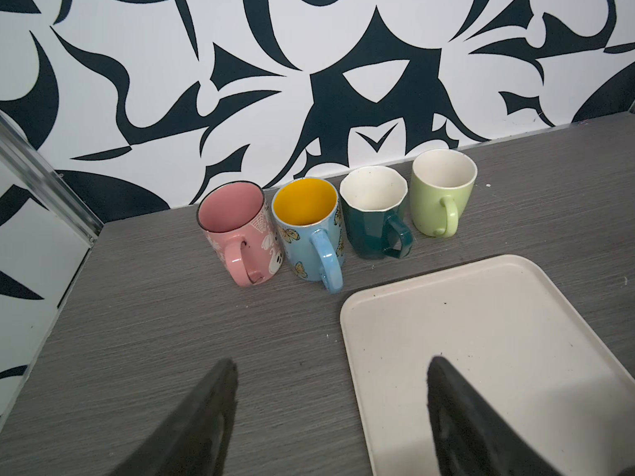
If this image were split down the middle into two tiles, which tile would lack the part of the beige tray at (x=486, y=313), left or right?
left
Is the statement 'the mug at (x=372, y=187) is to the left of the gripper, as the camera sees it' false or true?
false
